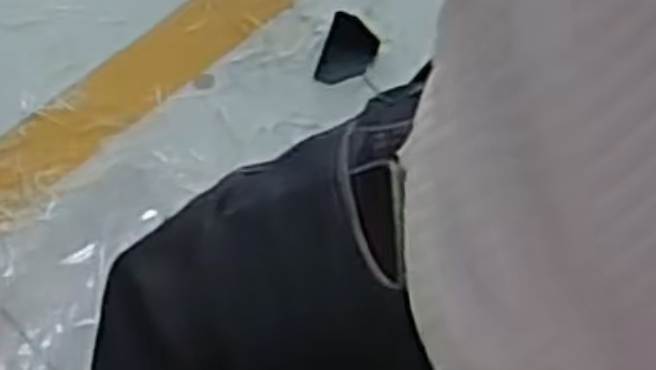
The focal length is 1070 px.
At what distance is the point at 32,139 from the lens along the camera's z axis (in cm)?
108.7

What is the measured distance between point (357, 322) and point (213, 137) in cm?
67.8

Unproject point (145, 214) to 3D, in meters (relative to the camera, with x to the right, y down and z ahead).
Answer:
(-0.181, 0.029, 1.057)

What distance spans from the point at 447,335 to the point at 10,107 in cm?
82.3

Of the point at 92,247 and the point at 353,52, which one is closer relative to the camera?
the point at 92,247

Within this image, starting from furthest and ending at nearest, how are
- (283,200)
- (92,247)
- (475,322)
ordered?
(92,247), (283,200), (475,322)

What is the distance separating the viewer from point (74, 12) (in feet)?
3.805

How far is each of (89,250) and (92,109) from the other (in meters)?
0.168

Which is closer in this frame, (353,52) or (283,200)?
(283,200)

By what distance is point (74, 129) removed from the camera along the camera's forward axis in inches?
43.25

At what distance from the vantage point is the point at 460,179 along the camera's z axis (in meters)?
0.375

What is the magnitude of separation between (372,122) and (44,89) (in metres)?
0.701

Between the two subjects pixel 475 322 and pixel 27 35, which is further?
pixel 27 35

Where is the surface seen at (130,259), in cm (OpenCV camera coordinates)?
(-9.9, 3.7, 53.4)

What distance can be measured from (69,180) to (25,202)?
4.9 cm

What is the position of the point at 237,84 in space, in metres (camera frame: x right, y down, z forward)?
(-0.097, -0.108, 1.148)

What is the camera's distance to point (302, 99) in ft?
3.772

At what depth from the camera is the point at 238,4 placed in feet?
3.894

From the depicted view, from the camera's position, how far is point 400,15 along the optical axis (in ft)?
3.942

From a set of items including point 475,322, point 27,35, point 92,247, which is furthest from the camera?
point 27,35

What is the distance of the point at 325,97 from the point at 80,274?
1.067 ft

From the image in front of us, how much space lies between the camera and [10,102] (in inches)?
44.03

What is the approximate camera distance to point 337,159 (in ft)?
1.627
